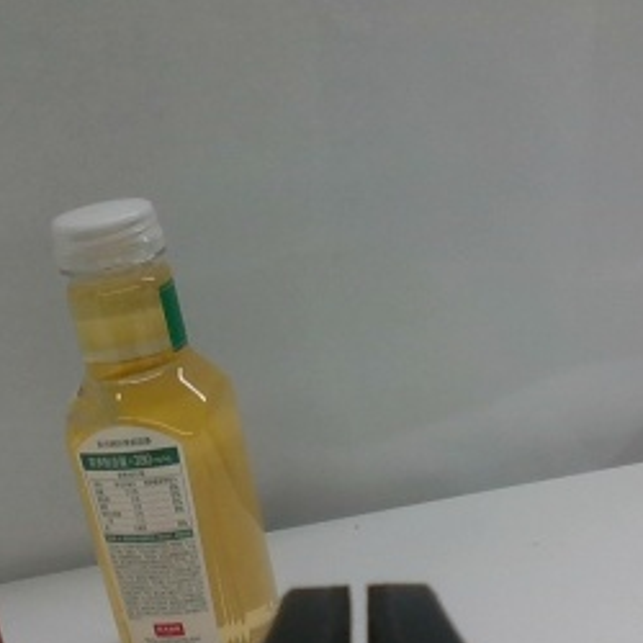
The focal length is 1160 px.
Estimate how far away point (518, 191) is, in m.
0.590
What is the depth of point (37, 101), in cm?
54.4
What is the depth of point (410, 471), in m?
0.634
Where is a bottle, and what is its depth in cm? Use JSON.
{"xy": [155, 433], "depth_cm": 43.1}
